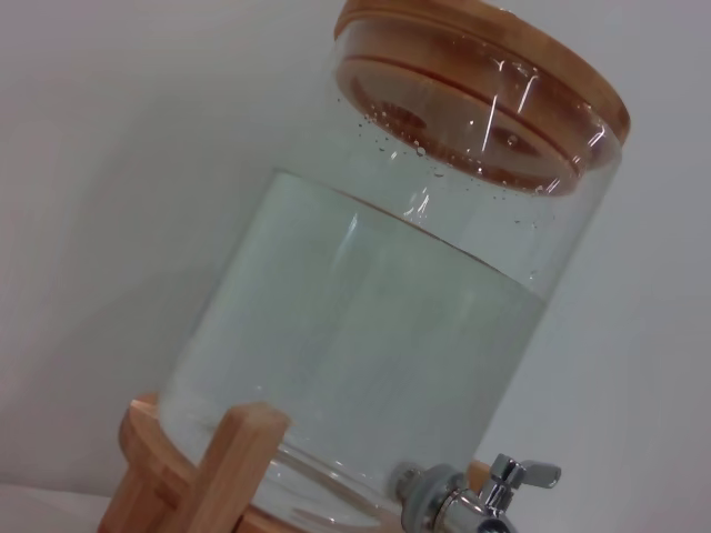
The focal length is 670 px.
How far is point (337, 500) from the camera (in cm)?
27.6
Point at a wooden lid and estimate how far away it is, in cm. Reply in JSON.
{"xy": [489, 90], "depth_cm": 27.0}
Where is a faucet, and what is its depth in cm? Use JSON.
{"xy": [489, 495], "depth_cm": 27.0}
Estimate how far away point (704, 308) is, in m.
0.677
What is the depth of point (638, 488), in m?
0.739
